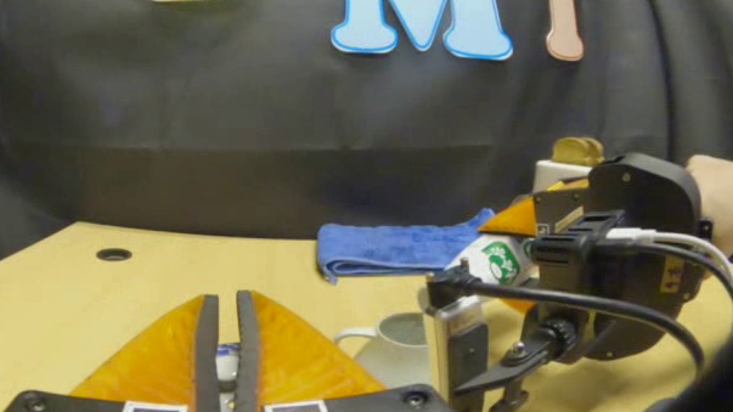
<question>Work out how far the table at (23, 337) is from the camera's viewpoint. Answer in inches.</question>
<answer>roughly 10.3 in</answer>
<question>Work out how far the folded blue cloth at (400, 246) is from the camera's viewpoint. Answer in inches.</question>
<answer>roughly 26.1 in</answer>
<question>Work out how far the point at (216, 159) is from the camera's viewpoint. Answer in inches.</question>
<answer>roughly 24.9 in</answer>
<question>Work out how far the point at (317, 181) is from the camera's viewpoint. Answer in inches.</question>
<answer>roughly 27.6 in</answer>
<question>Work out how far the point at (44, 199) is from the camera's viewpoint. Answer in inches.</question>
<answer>roughly 22.4 in</answer>
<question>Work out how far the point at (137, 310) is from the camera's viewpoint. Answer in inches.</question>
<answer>roughly 15.5 in</answer>
